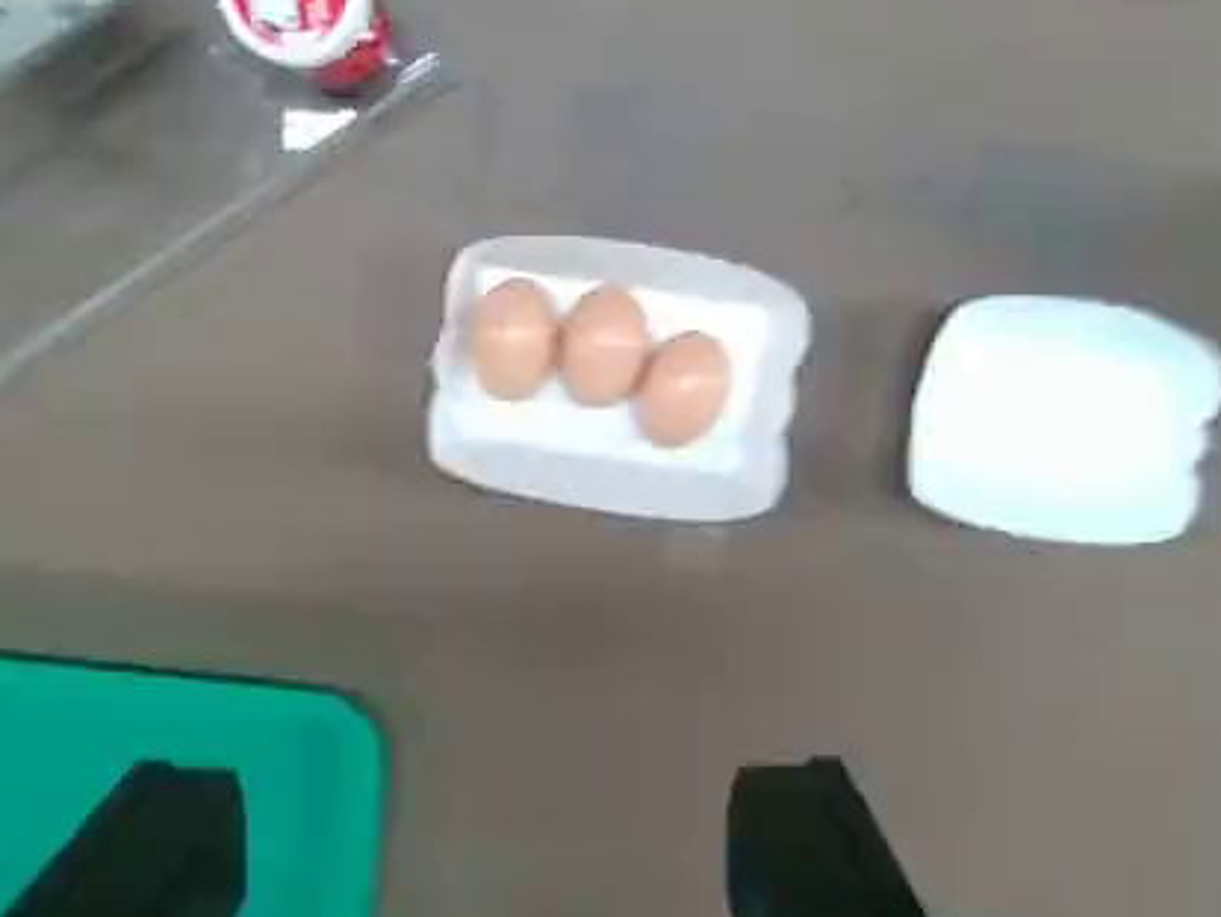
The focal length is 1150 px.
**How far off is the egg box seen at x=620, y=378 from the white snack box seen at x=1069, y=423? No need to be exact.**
about 0.22 meters

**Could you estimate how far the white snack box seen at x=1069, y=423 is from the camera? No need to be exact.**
about 0.56 meters

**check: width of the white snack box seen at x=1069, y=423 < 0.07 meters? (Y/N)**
N

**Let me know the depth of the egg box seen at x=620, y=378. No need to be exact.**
about 0.54 meters

